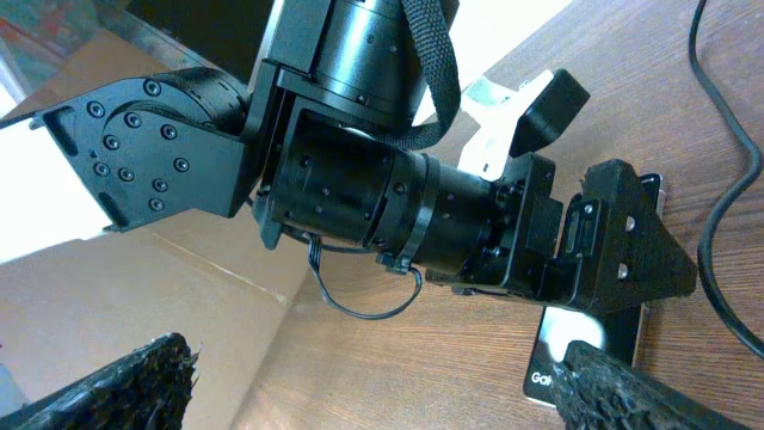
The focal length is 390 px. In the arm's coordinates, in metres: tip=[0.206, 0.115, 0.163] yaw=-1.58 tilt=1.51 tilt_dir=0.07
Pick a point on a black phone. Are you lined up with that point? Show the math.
Black phone: at (611, 332)
Going straight down, the gripper lands: below the picture
Error right in the picture ≈ 0.000 m
Error up in the picture ≈ 0.099 m
Picture right, in the arm's axes = (cos(yaw), sin(yaw)) = (cos(-1.58), sin(-1.58)) = (-0.009, -1.000)
Picture up, in the arm's axes = (-sin(yaw), cos(yaw)) = (1.000, -0.009)
Move = error right · picture right + error up · picture up = 0.000 · (-0.009, -1.000) + 0.099 · (1.000, -0.009) = (0.099, -0.001) m
New position = tip + move = (0.206, 0.115) + (0.099, -0.001) = (0.305, 0.114) m
Length of the move = √(0.099² + (-0.001)²) = 0.099 m
Lined up (within 0.02 m)? 0.099 ≥ 0.02, so no
